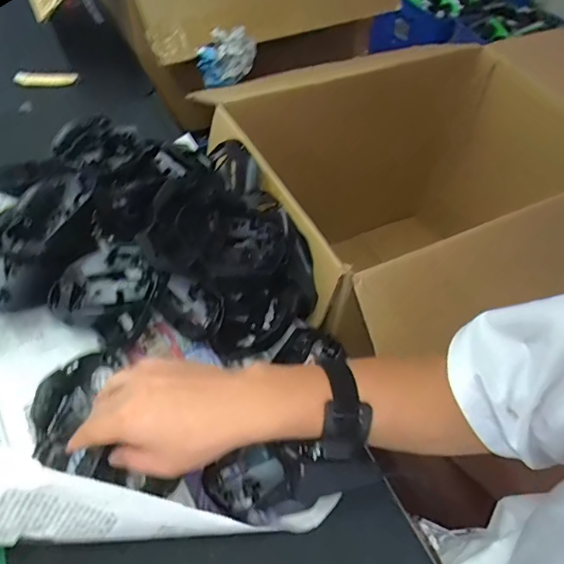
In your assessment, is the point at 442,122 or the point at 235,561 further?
the point at 442,122

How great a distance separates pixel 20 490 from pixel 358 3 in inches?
39.53

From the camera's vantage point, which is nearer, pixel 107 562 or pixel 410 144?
pixel 107 562

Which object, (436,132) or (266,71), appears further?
(266,71)

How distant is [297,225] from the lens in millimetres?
559

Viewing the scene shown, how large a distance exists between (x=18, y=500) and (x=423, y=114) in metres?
1.031

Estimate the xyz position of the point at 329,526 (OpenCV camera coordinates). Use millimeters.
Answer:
(40, 203, 406)

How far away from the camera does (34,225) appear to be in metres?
0.502

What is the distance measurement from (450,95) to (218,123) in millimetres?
515

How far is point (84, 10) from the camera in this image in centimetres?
99.1

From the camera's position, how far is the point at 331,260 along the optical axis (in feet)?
1.698

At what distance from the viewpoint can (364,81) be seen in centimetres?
116.3

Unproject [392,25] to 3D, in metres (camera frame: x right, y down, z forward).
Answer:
(0.471, -1.092, 2.082)

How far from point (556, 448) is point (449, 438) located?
71mm

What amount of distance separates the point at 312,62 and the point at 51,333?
997mm

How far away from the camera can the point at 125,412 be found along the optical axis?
35.1 centimetres

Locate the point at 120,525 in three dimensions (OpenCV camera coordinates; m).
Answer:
(-0.117, 0.176, 0.353)

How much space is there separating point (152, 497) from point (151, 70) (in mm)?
821

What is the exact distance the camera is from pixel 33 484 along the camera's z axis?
12.77 inches

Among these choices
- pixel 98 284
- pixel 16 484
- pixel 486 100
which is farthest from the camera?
pixel 486 100

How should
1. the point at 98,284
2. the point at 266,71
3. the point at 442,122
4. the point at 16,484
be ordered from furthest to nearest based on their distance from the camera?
the point at 266,71
the point at 442,122
the point at 98,284
the point at 16,484

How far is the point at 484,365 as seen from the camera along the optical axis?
0.377 m

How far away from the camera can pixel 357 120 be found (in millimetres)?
1282
